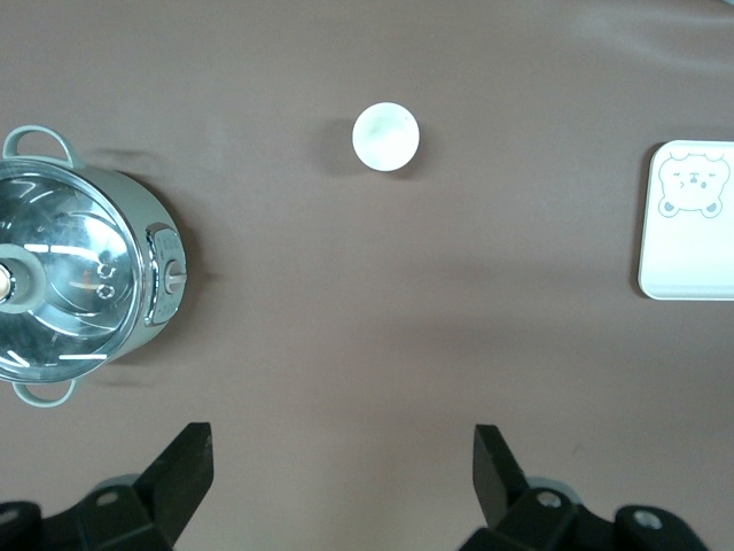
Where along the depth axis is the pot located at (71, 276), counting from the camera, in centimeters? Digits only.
52.2
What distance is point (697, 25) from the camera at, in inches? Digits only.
23.2
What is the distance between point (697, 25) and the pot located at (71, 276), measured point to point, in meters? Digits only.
0.862
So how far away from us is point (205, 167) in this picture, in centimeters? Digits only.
58.9
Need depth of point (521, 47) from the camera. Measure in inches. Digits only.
23.0
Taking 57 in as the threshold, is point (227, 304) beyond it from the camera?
nope
